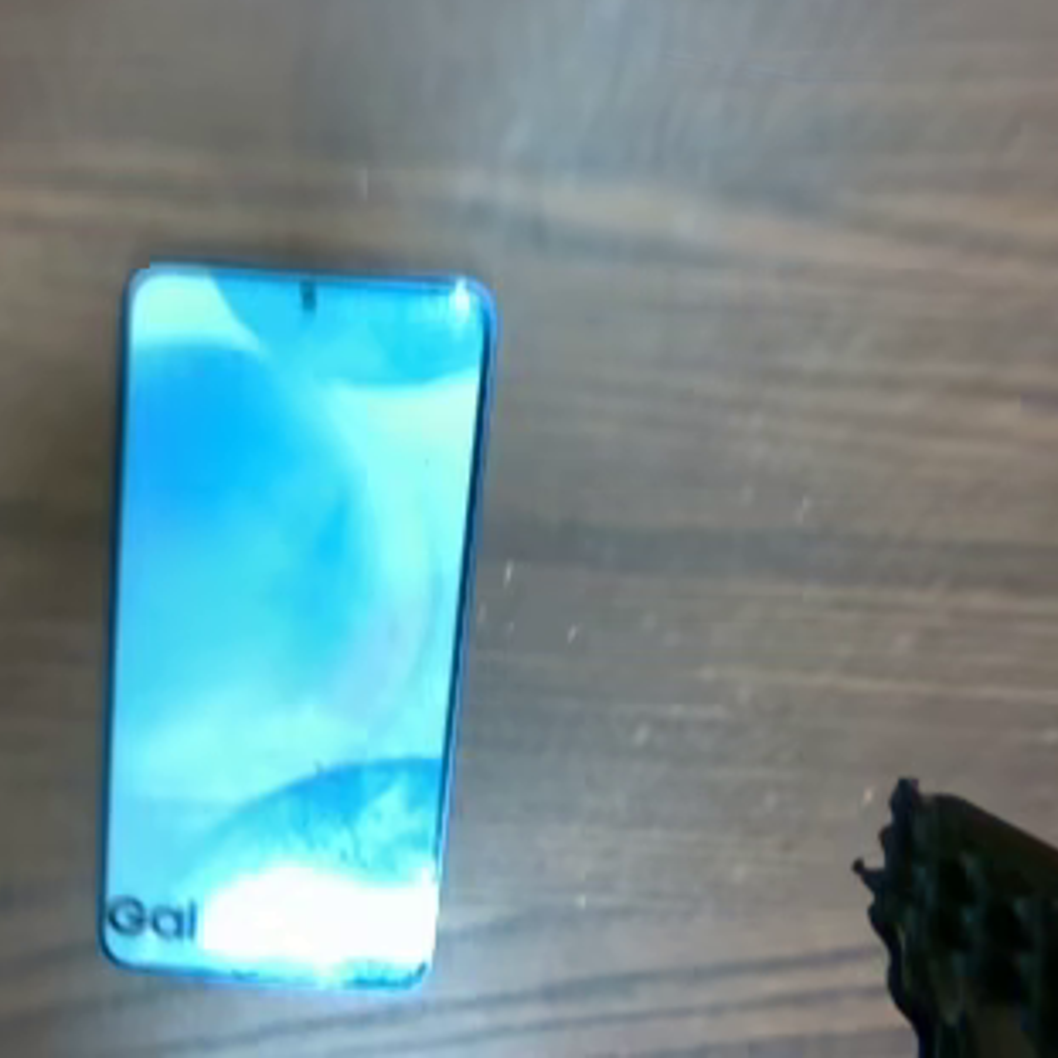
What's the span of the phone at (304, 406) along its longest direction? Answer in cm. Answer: 15.5
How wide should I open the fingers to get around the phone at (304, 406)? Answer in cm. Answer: 7.2
